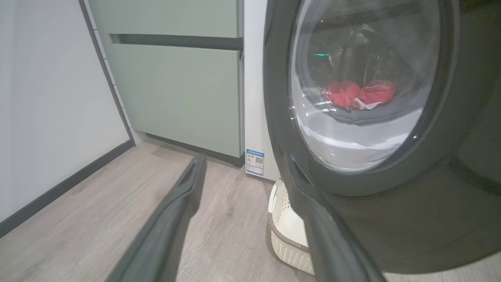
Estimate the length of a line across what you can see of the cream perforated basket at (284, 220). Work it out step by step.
Physical size: about 22.7 cm
Edge pixels: (277, 181), (294, 267)
Size in the image = sqrt((294 - 277)^2 + (267 - 181)^2) = 88 px
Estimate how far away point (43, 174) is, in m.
0.670
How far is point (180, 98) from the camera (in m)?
0.718
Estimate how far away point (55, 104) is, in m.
0.651
